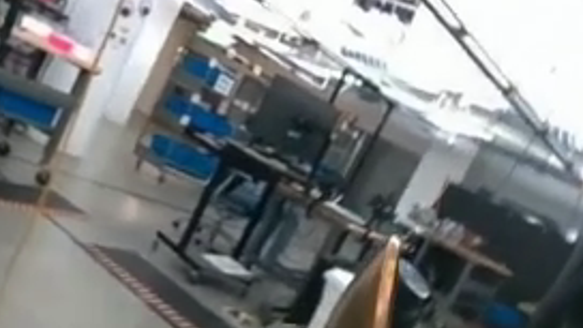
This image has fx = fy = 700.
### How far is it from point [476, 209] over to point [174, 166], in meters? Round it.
2.4

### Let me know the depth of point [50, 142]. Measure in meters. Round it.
5.1

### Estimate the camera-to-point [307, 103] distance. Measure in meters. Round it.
4.6

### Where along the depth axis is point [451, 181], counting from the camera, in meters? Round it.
5.7

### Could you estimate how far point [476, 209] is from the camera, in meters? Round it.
5.5

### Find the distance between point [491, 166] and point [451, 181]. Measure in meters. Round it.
0.3

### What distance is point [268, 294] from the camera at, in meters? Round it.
4.8

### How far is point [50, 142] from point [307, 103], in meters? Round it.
1.9

